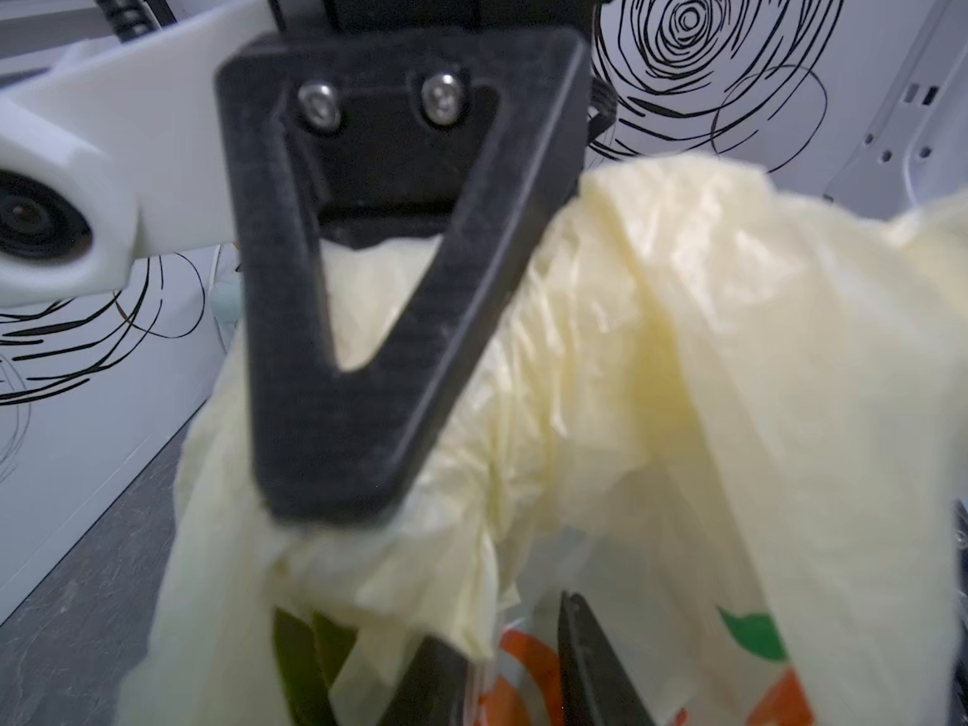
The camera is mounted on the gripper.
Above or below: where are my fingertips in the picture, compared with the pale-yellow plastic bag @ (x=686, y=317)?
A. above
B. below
B.
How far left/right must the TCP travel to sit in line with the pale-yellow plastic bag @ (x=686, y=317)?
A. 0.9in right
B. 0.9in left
A.
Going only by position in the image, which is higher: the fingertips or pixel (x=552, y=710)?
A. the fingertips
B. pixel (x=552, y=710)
A.
